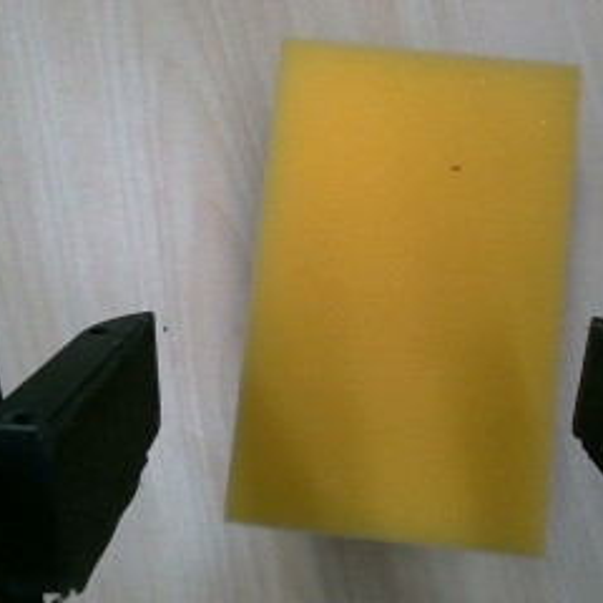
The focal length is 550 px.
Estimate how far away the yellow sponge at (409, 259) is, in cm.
12.2
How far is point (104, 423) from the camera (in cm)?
7.6
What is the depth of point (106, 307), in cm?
15.6
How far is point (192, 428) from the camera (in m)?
0.154
